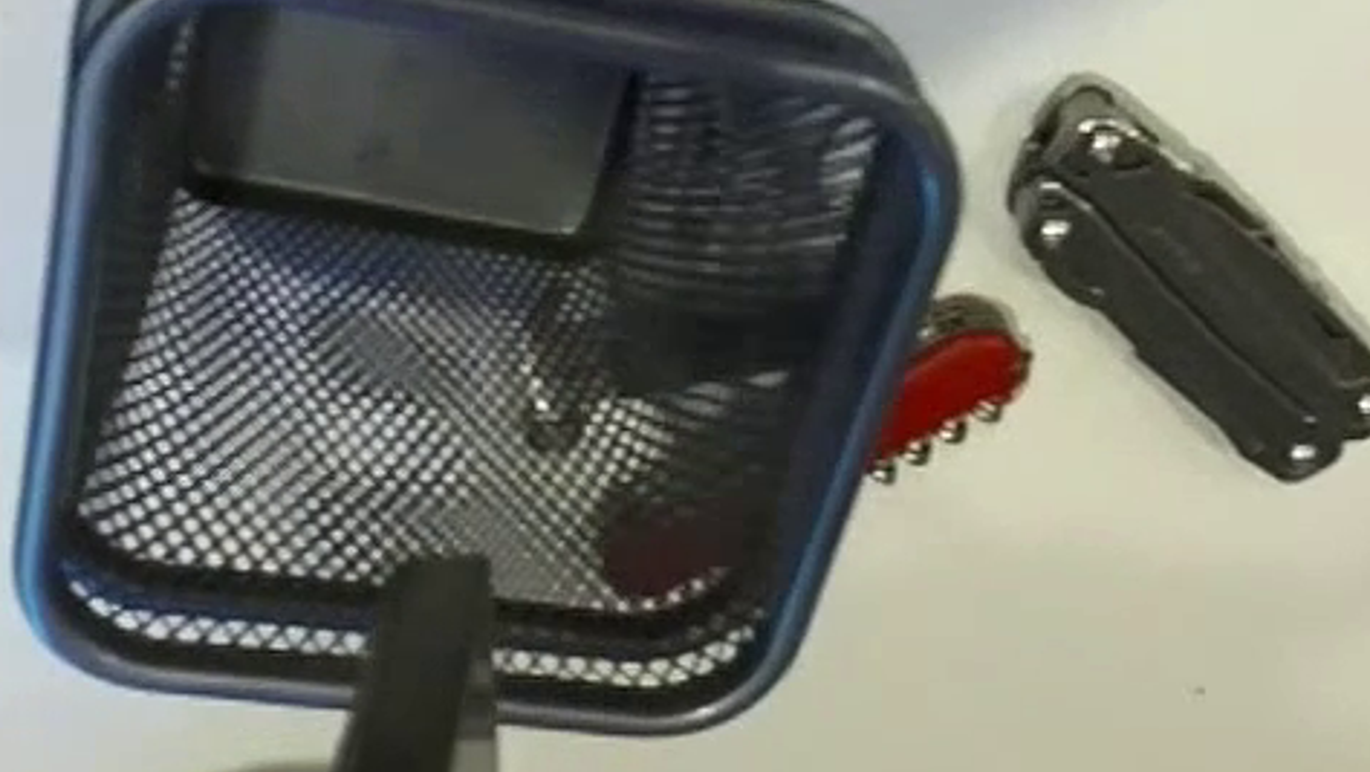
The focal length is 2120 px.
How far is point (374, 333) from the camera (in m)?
0.370
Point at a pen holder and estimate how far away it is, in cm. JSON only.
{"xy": [515, 183], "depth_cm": 36.7}
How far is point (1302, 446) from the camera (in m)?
0.413
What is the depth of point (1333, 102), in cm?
38.9
